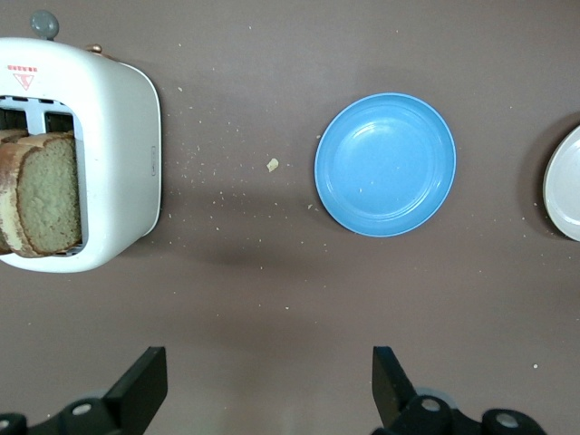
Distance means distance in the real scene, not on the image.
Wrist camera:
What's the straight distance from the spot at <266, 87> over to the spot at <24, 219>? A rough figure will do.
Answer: 32 cm
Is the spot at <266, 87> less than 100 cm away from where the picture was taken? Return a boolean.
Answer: true
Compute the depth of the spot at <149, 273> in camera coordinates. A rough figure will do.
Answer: 53 cm
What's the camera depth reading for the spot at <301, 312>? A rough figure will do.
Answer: 56 cm
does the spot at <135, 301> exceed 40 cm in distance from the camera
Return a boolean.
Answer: true
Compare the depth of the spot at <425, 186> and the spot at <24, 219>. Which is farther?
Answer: the spot at <425, 186>
